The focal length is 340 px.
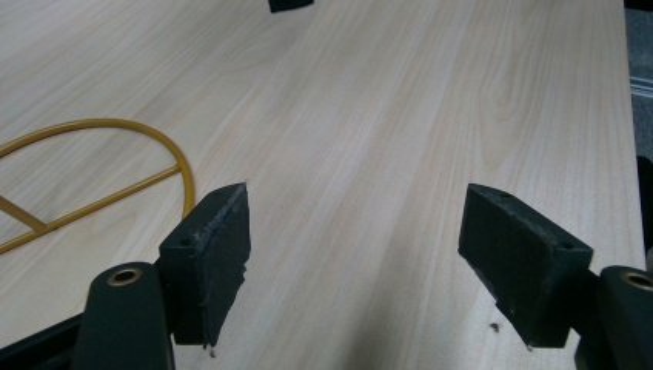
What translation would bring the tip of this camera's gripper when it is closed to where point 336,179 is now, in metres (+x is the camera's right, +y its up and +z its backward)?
(-0.004, 0.011, -0.070)

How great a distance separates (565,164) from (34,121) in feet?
1.091

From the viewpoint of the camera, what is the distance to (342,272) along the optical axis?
154 mm

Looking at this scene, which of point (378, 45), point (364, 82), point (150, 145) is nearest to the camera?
point (150, 145)

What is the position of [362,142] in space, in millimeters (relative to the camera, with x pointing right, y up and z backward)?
(21, 25, -197)

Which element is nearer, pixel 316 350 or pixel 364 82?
pixel 316 350

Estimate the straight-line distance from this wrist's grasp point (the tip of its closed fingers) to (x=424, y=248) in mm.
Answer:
62

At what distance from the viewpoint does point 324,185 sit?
182 millimetres

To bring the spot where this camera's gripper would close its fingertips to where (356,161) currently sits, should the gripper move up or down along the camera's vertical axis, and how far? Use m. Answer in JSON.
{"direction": "up", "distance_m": 0.021}

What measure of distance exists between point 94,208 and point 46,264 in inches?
1.31

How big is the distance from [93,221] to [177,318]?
13.8 centimetres

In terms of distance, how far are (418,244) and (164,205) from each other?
134 millimetres

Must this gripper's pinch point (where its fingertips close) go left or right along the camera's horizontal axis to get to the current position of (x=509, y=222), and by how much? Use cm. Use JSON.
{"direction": "right", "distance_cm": 3.5}

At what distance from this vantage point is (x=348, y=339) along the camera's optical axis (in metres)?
0.138

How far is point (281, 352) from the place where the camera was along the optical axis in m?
0.137

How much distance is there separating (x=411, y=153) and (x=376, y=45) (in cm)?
10.5

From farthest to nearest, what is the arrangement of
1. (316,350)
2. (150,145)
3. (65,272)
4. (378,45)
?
(378,45) → (150,145) → (65,272) → (316,350)

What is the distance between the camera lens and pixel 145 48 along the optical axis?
26.5cm

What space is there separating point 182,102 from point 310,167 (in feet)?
0.348

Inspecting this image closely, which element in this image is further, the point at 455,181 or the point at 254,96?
the point at 254,96

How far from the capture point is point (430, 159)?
0.187 m

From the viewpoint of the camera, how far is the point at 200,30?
0.276m

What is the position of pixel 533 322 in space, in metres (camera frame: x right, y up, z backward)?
(0.045, -0.030, -0.072)

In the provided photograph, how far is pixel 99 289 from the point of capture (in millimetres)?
64

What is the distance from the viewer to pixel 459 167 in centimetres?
18.4

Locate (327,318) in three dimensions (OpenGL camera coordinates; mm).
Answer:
(0, -57, -143)

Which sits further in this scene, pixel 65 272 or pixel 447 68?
pixel 447 68
